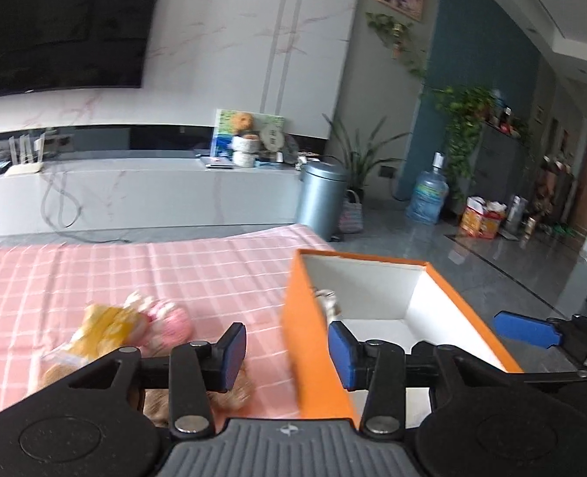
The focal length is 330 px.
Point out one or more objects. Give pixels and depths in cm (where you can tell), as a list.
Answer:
- pink round plush [170,325]: 36.6 cm
- pink checked cloth [69,275]: 44.5 cm
- brown furry toy [239,390]
- orange box [309,353]: 31.9 cm
- crinkly wrapper [106,332]: 27.0 cm

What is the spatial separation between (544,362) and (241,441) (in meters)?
1.715

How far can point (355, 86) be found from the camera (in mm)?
1995

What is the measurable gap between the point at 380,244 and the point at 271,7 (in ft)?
5.095

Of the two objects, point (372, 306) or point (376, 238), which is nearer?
point (372, 306)

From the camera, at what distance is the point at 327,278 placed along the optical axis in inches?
17.91

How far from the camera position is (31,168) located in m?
1.162

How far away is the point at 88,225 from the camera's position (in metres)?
1.365

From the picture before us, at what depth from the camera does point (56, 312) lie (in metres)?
0.363

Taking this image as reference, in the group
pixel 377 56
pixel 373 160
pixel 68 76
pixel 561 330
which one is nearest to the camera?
pixel 561 330

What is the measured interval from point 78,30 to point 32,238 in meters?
1.033

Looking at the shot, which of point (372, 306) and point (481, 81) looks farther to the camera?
point (481, 81)

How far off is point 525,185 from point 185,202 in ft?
13.306

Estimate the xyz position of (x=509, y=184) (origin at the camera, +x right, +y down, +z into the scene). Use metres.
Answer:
(2.256, -0.587, 2.822)

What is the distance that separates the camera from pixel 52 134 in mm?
1270

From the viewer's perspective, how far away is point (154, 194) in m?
1.477

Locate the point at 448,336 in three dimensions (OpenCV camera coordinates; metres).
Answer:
(0.216, 0.134, 0.400)

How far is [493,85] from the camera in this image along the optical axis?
2538 mm
